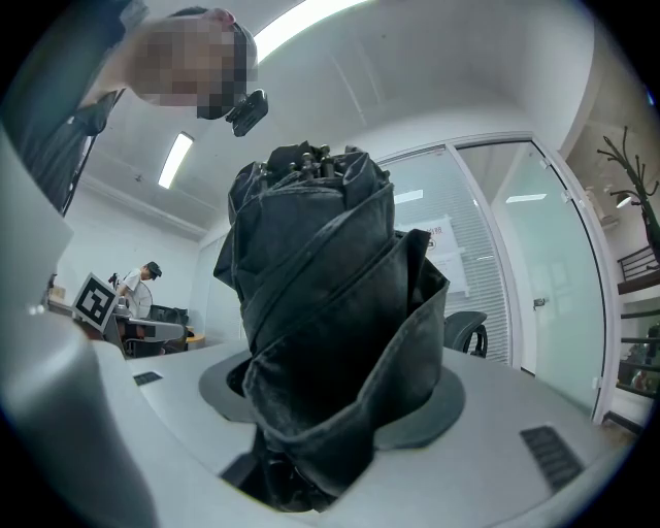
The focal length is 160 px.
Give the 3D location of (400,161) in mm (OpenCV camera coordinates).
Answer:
(523, -764, 1032)

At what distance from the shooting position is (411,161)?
38.90 inches

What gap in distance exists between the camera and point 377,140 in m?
1.180

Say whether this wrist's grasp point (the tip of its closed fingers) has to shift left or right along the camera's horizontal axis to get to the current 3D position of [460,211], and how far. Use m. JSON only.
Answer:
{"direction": "right", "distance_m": 0.759}

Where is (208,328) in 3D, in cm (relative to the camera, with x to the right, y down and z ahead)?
(-177.3, 97.7, 178.2)

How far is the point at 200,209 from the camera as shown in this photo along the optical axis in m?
2.533

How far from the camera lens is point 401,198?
3.132 ft

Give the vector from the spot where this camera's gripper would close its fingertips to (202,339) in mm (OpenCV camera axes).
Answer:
(-1829, 1071, 1576)

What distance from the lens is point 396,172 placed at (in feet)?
3.367

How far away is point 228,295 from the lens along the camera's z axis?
166.6 cm

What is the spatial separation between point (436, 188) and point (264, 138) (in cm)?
223.3

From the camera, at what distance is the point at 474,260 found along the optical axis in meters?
0.657

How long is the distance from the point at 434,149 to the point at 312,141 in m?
1.372

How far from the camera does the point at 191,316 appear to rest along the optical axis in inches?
88.33

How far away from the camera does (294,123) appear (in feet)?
5.216

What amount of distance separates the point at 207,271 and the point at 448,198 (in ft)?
10.397

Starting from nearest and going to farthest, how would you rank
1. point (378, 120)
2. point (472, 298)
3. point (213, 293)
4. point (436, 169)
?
point (472, 298) < point (436, 169) < point (378, 120) < point (213, 293)

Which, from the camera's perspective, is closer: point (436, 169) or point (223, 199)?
point (436, 169)

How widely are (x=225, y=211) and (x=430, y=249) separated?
311.8 cm

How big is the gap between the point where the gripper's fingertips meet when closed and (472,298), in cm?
89.0

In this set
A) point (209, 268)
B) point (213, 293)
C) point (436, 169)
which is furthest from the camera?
point (209, 268)

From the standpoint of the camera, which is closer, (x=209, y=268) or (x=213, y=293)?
(x=213, y=293)

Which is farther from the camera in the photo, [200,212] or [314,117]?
[200,212]

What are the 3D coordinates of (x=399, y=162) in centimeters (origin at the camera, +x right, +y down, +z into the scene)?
(51.5, -75.6, 103.7)

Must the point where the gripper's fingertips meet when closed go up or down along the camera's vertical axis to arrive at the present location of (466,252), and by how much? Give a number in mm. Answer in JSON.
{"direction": "up", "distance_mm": 97}

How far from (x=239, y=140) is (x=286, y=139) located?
30.38 inches

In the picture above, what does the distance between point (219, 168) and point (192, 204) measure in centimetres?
98.3
